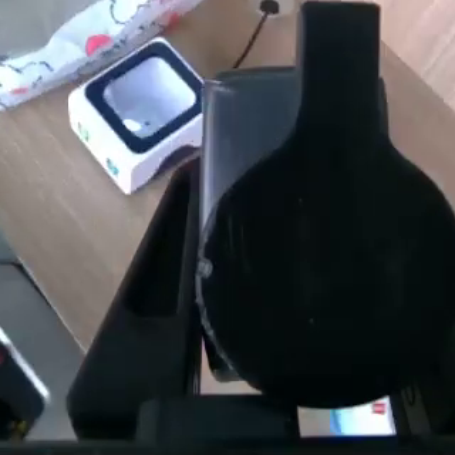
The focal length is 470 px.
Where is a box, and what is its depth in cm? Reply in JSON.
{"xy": [135, 104], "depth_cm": 40.8}
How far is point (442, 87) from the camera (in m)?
0.536
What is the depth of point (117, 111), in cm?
40.3
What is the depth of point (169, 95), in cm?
41.4
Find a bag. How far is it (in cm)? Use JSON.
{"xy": [3, 16], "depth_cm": 47.8}
